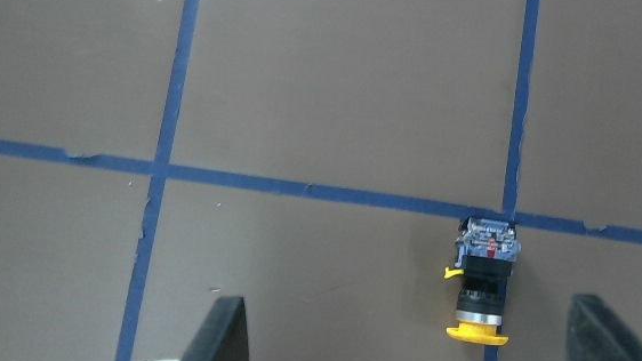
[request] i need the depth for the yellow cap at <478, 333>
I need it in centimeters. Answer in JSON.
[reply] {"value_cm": 33.1}
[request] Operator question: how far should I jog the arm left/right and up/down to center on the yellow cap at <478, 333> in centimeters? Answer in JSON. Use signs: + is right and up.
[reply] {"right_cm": 5.4, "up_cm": -8.9}
